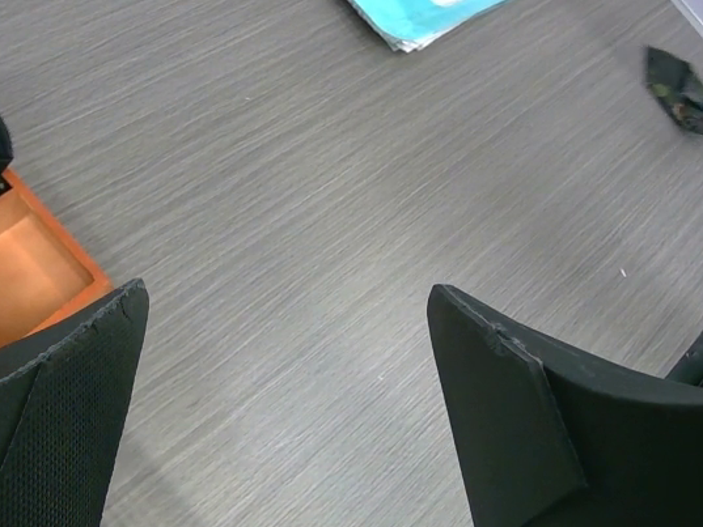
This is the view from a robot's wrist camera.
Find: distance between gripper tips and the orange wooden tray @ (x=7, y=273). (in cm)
29.9 centimeters

